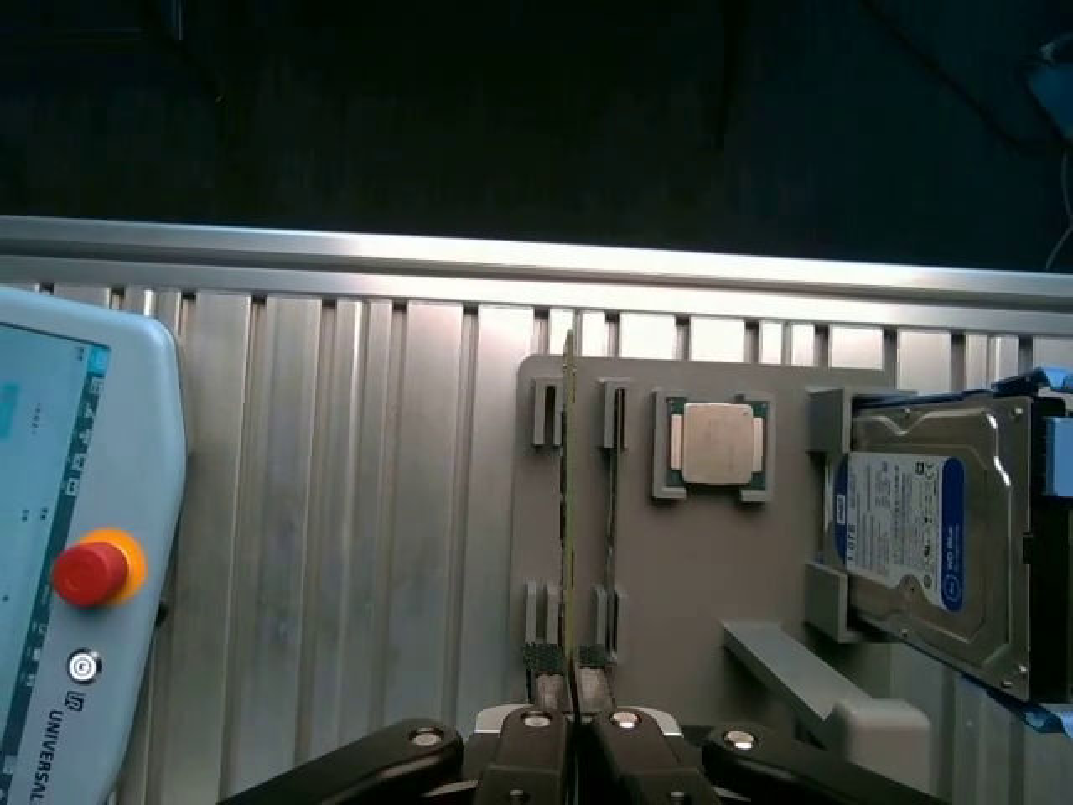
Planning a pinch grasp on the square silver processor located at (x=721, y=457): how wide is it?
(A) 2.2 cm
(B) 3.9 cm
B
